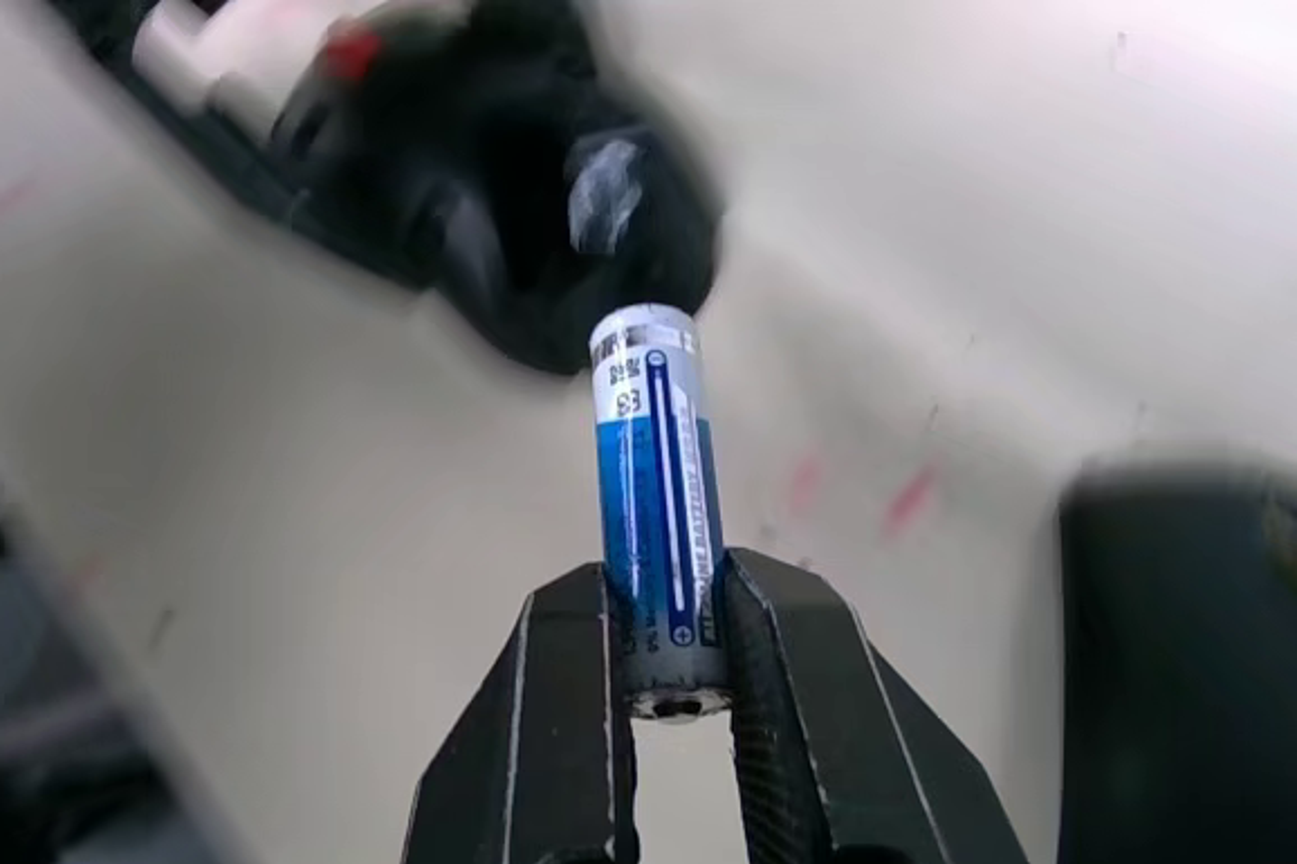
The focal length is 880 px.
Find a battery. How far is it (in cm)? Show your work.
Position in the image: (658, 506)
Endpoints: (599, 513), (716, 506)
Size in pixels = √((716 - 599)² + (513 - 506)²) = 117 px
Actual size ≈ 1.3 cm
Distance from the camera = focal length · actual size / size in pixels = 880 · 1.3 / 117 = 9.8 cm
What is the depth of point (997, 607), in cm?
15.1
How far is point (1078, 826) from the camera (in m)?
0.13
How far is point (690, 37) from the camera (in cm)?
19.9
